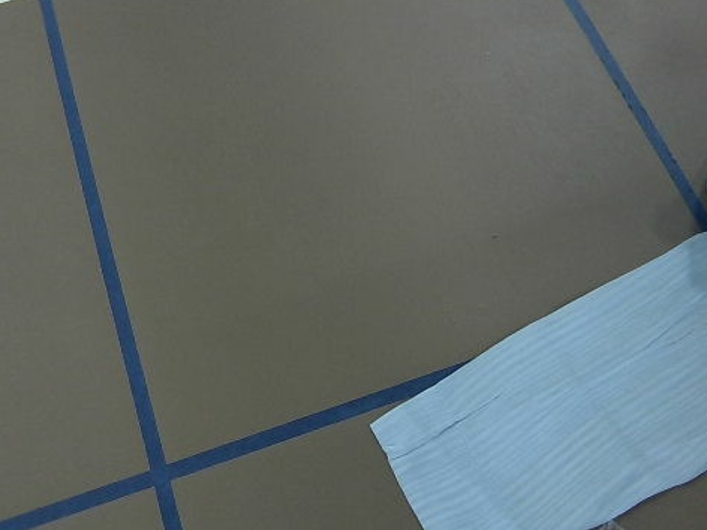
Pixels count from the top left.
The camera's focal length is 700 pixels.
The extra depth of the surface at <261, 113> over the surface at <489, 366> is 2.7 in.
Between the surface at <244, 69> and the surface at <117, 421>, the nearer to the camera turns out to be the surface at <117, 421>.
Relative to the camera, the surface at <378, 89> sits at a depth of 21.0 in.
